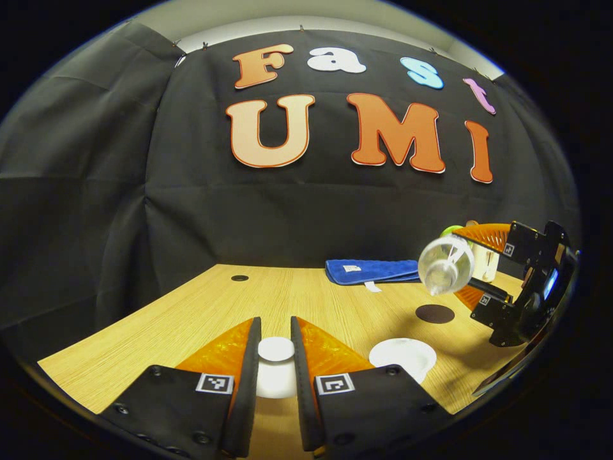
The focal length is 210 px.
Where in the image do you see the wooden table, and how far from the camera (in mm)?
[221,306], 369 mm

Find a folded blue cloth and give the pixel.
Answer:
(371, 269)

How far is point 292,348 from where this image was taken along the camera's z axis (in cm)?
10.2

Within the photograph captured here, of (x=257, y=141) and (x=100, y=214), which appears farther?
(x=257, y=141)

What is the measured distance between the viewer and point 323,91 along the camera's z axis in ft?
1.761

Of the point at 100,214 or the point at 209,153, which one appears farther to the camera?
the point at 209,153

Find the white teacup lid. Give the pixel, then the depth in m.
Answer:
(276, 370), 0.084 m

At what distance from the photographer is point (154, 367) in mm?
52

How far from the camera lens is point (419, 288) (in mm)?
482

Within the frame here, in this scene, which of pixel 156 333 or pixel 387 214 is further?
pixel 387 214

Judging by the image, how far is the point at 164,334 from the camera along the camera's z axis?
0.223m

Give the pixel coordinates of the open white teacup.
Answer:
[401, 355]

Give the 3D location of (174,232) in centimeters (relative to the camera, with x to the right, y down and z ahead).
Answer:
(-44.7, 1.0, 59.4)

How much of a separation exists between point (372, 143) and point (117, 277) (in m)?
0.888

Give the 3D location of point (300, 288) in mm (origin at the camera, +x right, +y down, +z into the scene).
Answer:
(-13, 174, 518)

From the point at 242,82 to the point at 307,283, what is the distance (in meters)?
0.818

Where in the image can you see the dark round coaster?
[435,313]

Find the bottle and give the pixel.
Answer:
[442,263]

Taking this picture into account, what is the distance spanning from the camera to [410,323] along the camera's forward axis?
1.038 ft

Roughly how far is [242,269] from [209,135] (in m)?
0.544

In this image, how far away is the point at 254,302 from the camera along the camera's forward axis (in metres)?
0.414

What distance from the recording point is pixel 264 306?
0.399 metres

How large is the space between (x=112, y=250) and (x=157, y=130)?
502mm
